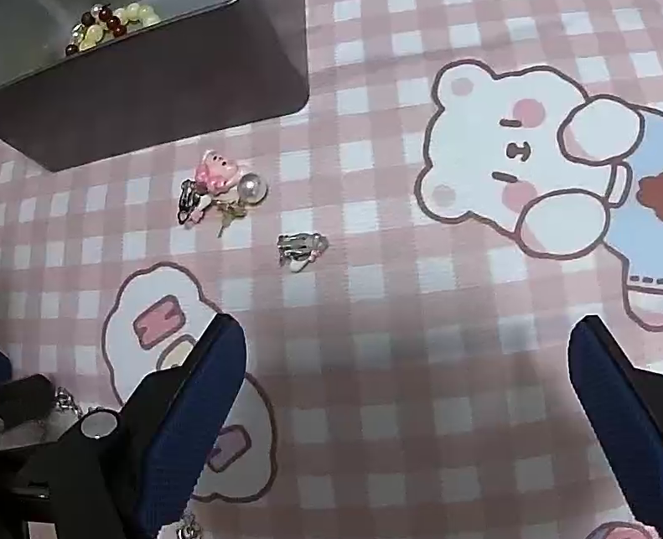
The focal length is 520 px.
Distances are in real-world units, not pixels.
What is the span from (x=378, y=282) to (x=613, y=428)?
10.3cm

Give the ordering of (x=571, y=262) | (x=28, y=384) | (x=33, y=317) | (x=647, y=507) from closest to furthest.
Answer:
(x=647, y=507) < (x=571, y=262) < (x=28, y=384) < (x=33, y=317)

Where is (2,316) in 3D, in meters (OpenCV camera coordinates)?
(-0.164, 0.030, 0.219)

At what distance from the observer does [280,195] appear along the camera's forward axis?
194mm

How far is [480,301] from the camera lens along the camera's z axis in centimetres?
16.7

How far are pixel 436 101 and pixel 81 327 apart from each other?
17.4cm

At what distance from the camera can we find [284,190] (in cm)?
19.4

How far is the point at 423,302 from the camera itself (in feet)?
0.564

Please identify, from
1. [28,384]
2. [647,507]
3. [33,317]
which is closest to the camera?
[647,507]

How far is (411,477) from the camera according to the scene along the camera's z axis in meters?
0.161

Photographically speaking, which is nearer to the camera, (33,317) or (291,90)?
(291,90)

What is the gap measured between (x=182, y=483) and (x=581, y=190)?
153 mm

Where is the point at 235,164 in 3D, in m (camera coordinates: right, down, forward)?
(-0.038, -0.040, 0.198)

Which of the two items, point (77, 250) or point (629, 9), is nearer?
point (629, 9)

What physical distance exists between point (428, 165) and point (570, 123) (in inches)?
2.20

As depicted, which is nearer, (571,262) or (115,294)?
(571,262)

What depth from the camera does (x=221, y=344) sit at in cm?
10.9

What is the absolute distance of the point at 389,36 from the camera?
0.648 feet

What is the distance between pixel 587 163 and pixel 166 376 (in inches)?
6.01

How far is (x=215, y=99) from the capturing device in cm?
18.5

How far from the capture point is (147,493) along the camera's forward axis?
7.4cm

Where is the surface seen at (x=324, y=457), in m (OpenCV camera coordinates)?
(-0.004, 0.064, 0.170)

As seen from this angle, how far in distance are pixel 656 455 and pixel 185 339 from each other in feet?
0.533
